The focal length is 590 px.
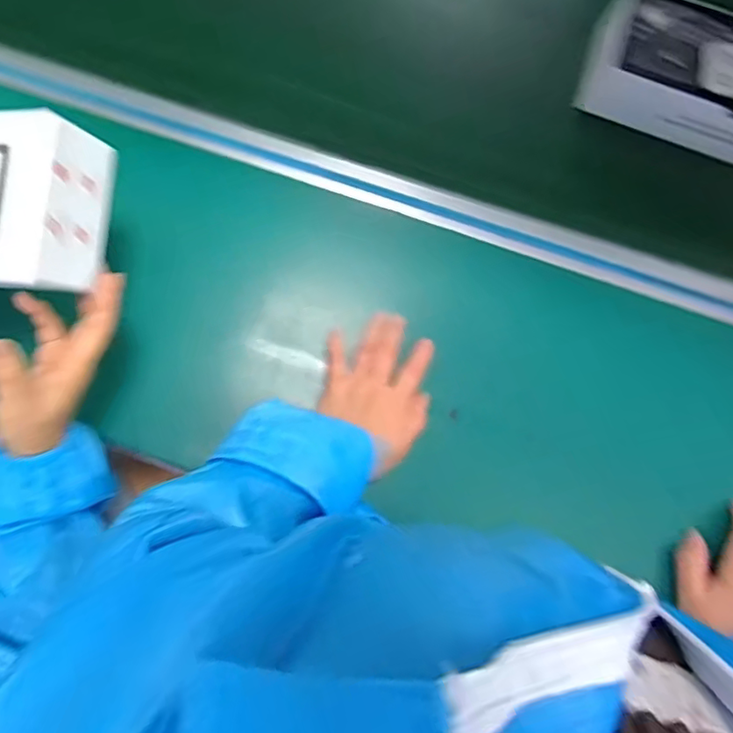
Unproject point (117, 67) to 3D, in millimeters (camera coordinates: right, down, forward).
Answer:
(-360, -431, 743)

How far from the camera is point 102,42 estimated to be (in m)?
0.719

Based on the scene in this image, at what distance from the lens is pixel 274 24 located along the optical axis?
0.769 metres

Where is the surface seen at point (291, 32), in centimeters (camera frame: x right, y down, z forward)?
(-11.3, -49.2, 77.5)

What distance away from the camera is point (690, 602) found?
56.7 centimetres

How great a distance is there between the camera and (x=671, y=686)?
266 mm

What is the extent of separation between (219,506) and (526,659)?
0.229 metres

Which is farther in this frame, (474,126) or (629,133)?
(474,126)

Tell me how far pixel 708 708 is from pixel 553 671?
9.2 cm

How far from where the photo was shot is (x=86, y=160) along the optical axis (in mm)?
398

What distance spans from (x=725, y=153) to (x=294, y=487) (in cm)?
57.4

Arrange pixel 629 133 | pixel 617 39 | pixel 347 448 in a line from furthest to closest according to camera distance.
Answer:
pixel 629 133 > pixel 617 39 > pixel 347 448

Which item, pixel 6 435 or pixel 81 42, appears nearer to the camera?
pixel 6 435

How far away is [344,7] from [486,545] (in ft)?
2.416

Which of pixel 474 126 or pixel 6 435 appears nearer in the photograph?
pixel 6 435

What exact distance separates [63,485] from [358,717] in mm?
345

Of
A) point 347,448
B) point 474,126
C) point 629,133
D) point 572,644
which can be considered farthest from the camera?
point 474,126

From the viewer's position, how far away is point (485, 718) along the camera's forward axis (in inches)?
7.10

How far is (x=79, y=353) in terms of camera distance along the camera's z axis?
0.411m

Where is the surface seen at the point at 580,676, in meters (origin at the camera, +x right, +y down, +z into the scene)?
(0.063, 0.091, 0.212)

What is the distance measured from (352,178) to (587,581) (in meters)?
0.441

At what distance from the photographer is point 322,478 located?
456 mm

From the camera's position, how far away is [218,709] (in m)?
0.169
